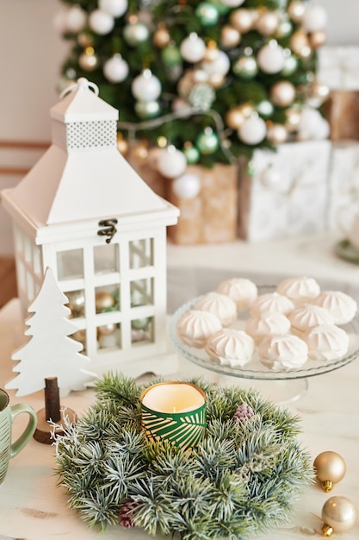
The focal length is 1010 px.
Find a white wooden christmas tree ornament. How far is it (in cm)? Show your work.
Location: (49, 345)
Endpoints: (40, 389), (51, 270)
Size in pixels = sqrt((51 - 40)**2 + (389 - 270)**2) = 120 px
Real size ~ 14.8 cm
Distance = focal length * real size / size in pixels = 1010 * 14.8 / 120 = 124.6 cm
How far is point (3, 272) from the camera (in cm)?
301.9
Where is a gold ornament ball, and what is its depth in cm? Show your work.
Location: (329, 468)
Endpoints: (329, 450), (329, 491)
Size in pixels = 491 - 450 = 41 px
Real size ~ 4.7 cm
Distance = focal length * real size / size in pixels = 1010 * 4.7 / 41 = 115.8 cm
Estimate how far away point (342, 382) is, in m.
1.43
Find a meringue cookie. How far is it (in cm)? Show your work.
Location: (231, 348)
Endpoints: (206, 346), (254, 349)
Size in pixels = sqrt((254 - 206)**2 + (349 - 346)**2) = 48 px
Real size ~ 6.2 cm
Distance = focal length * real size / size in pixels = 1010 * 6.2 / 48 = 130.5 cm
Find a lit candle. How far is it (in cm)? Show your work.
Location: (174, 413)
Endpoints: (143, 392), (203, 435)
Size in pixels = sqrt((203 - 143)**2 + (435 - 392)**2) = 74 px
Real size ~ 8.5 cm
Distance = focal length * real size / size in pixels = 1010 * 8.5 / 74 = 116.0 cm
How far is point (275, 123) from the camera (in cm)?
240.8
